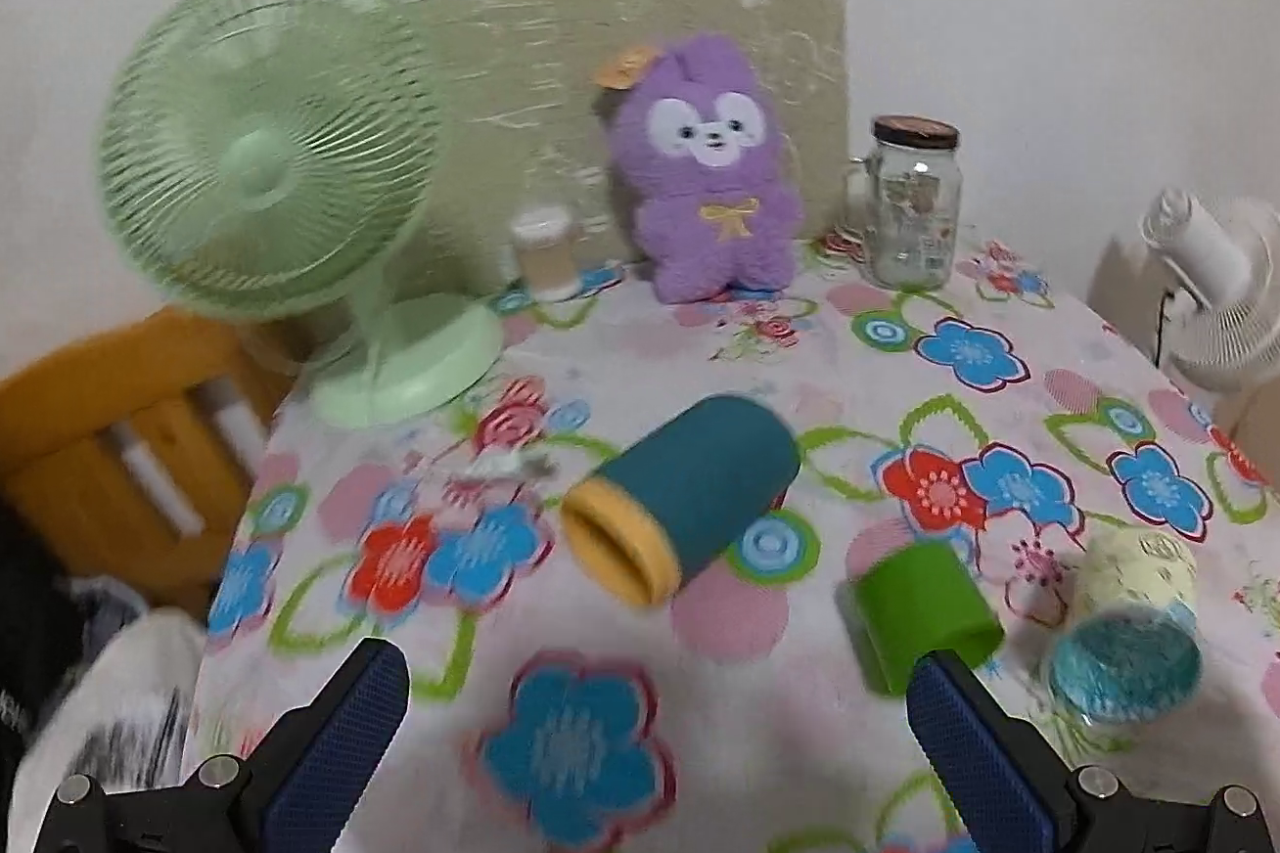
Suppose the green fan slid a tiny bit left within the picture. Would its on-screen distance from the purple plush toy grow? -> Yes.
Would a stick that only spans the distance from the camera to the teal cup be long enough to touch the purple plush toy from the camera? -> No.
If a push sent the green fan sliding toward the teal cup, which direction would it head from the camera's viewpoint, right or left? -> Right.
Suppose the purple plush toy and the teal cup traded spots. Would the purple plush toy then be nearer the camera than the teal cup? -> Yes.
